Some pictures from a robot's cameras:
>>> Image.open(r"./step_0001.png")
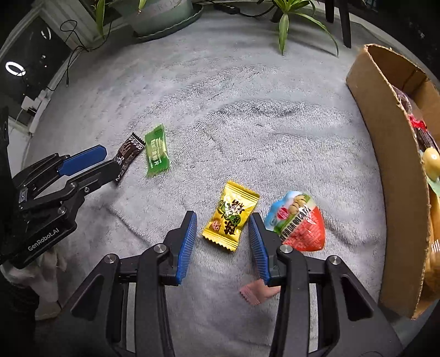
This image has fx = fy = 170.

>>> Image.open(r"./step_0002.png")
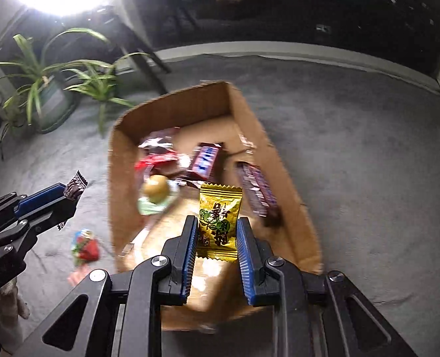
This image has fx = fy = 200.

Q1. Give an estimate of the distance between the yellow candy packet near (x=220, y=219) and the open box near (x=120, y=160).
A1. 0.177 m

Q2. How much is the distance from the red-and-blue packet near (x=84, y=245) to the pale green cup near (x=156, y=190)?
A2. approx 0.145 m

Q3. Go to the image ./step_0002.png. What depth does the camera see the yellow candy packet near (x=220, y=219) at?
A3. Roughly 0.125 m.

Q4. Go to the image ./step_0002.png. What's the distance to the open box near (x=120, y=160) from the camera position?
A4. Looks like 0.239 m.

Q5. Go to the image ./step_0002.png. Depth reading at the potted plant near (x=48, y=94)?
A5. It's roughly 0.311 m from the lens.

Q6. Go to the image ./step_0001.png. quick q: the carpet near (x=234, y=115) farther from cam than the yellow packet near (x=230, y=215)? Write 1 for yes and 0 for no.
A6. 1

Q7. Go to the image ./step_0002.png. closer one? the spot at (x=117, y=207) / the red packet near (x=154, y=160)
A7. The spot at (x=117, y=207), I think.

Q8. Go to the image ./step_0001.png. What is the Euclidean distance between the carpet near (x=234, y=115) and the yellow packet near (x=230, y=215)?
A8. About 0.090 m, straight-line.

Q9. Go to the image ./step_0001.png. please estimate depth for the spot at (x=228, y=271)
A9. Somewhere near 0.119 m.

